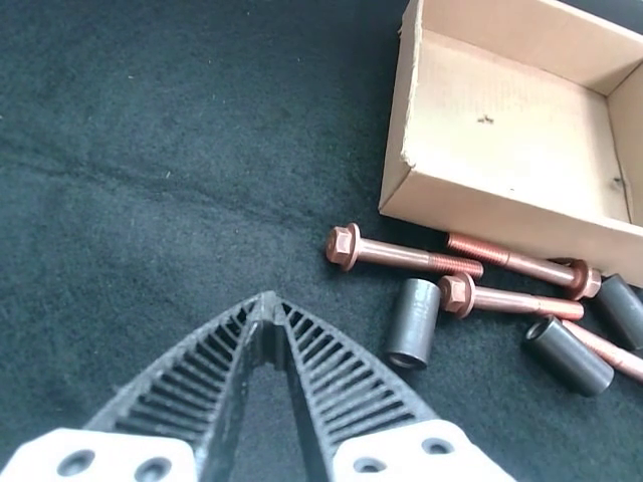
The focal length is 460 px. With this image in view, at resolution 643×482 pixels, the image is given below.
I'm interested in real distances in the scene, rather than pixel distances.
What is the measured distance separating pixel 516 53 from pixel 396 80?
101 mm

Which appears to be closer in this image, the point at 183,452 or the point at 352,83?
the point at 183,452

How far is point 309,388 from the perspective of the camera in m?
0.095

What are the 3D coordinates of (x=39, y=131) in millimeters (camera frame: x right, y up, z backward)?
(-113, 44, -191)

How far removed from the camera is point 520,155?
258 mm

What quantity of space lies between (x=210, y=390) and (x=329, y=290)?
3.94 inches

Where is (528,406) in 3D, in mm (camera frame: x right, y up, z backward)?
(90, -71, -191)

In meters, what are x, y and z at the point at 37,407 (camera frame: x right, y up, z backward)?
(-0.087, -0.055, -0.146)

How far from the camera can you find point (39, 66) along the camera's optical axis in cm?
20.6

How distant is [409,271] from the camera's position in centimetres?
20.3

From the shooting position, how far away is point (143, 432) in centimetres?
8.3

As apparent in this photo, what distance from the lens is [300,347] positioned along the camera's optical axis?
110 millimetres

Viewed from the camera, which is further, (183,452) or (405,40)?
(405,40)

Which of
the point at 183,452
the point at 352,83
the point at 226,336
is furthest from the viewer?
the point at 352,83

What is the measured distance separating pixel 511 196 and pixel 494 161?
0.075 meters

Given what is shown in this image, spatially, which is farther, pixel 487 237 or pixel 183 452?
pixel 487 237

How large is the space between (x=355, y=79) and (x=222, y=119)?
8.1cm

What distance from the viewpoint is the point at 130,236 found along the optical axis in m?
0.180

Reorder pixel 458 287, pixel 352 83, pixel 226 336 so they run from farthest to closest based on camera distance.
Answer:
pixel 352 83 > pixel 458 287 > pixel 226 336

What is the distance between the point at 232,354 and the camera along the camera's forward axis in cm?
10.6

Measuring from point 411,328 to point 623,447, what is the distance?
0.365 ft

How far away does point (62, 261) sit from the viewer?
0.556 ft

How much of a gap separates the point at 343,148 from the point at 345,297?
0.079 meters
